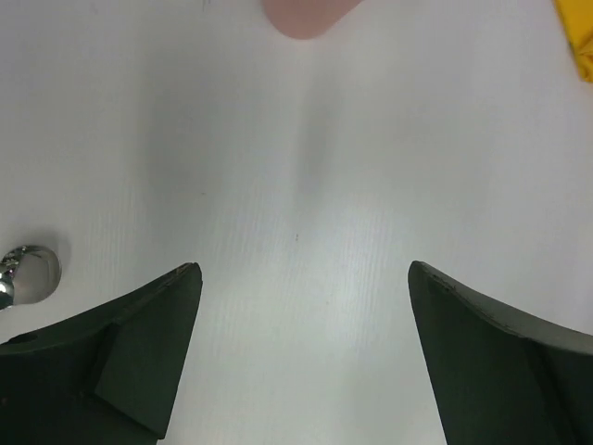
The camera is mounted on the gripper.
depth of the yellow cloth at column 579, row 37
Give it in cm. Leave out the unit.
32.8
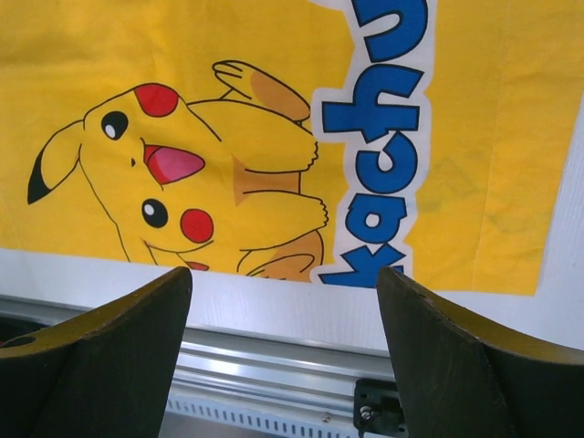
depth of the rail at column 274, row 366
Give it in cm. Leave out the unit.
39.3
